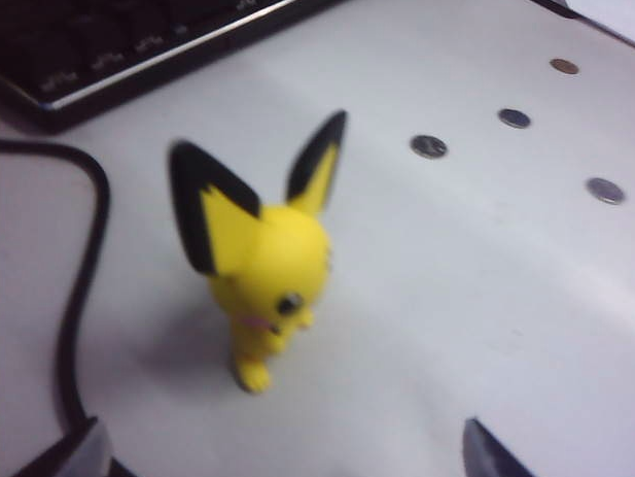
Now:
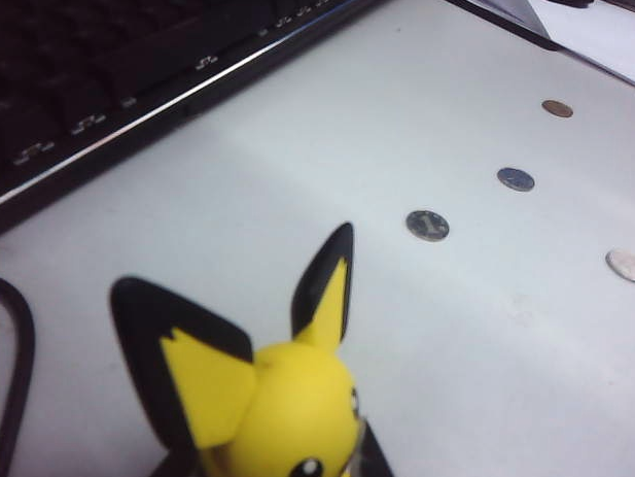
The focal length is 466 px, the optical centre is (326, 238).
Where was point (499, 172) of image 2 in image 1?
[499, 112]
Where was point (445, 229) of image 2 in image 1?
[443, 150]
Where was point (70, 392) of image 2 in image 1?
[137, 229]
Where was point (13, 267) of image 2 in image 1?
[91, 146]
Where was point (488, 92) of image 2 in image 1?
[500, 48]
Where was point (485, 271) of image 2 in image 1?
[474, 183]
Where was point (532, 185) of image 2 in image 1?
[529, 124]
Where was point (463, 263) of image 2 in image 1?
[456, 176]
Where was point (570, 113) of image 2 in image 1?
[576, 71]
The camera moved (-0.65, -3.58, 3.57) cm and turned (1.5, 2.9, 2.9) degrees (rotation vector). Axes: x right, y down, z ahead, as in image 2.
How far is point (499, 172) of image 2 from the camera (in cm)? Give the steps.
Match in image 1: (499, 112)
Lens distortion: small
Corrected for the turn = (499, 112) rotated by (-1.5, -2.9, -2.9) degrees = (465, 119)
Parallax in y = 119 − 172 = -53 px
Pixels from centre = 119 − 238 = -119 px
Depth = (focal length × move down − pixels from centre × move ahead) / parallax = (466 × (-3.58) − (-119) × 3.57) / (-53) = (-1668.28 − (-424.83)) / (-53) = -1243.45 / (-53) = 23.5 cm
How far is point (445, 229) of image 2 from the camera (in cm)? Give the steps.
Match in image 1: (443, 150)
Lens distortion: small
Corrected for the turn = (443, 150) rotated by (-1.5, -2.9, -2.9) degrees = (414, 158)
Parallax in y = 158 − 229 = -71 px
Pixels from centre = 158 − 238 = -80 px
Depth = (focal length × move down − pixels from centre × move ahead) / parallax = (466 × (-3.58) − (-80) × 3.57) / (-71) = (-1668.28 − (-285.6)) / (-71) = -1382.68 / (-71) = 19.5 cm
